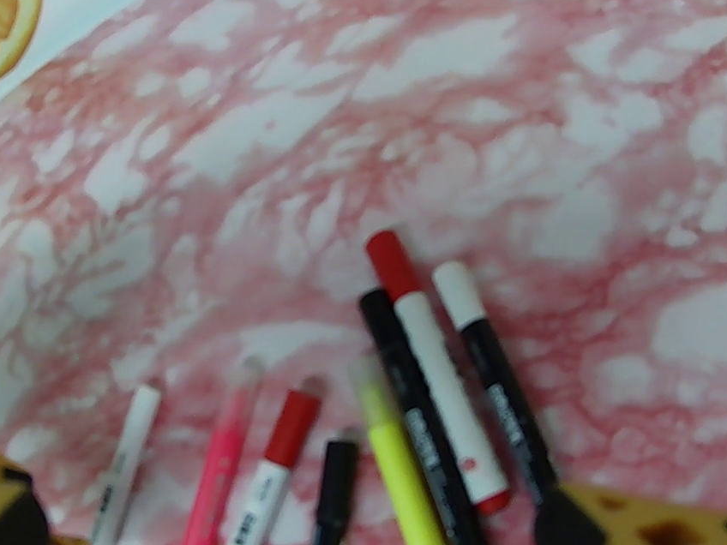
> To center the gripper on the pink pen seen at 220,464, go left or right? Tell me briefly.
The pink pen seen at 220,464? left.
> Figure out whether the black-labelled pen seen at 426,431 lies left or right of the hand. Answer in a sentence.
For the black-labelled pen seen at 426,431, it's right.
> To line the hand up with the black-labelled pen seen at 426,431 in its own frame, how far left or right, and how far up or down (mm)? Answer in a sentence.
Shift 55 mm right and 88 mm down.
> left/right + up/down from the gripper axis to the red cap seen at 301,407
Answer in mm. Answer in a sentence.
Go 2 mm right and 103 mm down.
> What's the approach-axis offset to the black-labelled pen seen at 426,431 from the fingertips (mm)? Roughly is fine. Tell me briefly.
112 mm or so.
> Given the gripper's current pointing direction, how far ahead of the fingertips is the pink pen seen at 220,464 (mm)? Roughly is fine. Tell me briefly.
Still 138 mm.
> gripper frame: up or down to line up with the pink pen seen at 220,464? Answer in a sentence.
Shift down.
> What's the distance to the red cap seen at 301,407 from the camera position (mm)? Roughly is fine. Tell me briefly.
Roughly 266 mm from the viewpoint.
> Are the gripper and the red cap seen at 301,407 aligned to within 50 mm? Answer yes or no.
no
